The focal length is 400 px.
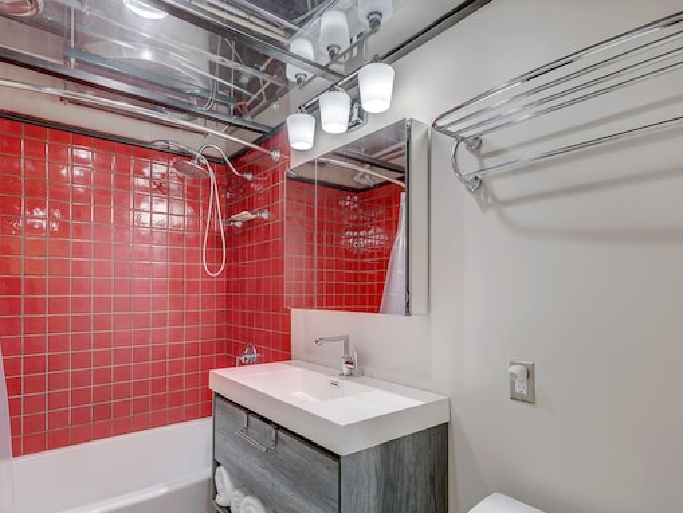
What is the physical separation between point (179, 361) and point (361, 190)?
68.1 inches

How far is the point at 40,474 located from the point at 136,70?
7.07 ft

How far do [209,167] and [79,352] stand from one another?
4.45ft

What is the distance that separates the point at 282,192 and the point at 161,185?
2.90ft

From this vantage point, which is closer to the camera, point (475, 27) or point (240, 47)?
point (475, 27)

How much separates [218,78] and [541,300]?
6.15 feet

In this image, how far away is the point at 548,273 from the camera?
1.17m

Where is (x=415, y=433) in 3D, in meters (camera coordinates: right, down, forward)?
(0.24, 0.57, 1.29)

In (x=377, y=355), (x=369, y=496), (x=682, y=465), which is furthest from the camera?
(x=377, y=355)

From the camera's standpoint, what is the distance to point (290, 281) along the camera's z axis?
212cm

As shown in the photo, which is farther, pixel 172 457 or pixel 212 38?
pixel 172 457

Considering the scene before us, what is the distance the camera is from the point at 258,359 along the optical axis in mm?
2406

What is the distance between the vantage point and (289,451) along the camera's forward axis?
1.33 metres

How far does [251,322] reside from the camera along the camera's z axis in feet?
8.24

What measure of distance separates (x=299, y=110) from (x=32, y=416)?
2.19 m

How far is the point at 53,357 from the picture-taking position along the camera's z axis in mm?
2139

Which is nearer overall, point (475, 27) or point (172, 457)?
point (475, 27)

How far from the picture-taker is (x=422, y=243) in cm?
151

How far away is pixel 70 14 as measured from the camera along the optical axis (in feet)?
5.38

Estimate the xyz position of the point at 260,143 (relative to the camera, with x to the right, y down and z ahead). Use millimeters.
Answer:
(-513, -715, 2508)

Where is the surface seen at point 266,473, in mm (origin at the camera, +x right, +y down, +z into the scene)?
(-280, 805, 1444)

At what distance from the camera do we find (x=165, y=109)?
2.27 m

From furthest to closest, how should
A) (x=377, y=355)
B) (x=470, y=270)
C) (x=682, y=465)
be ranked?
(x=377, y=355)
(x=470, y=270)
(x=682, y=465)
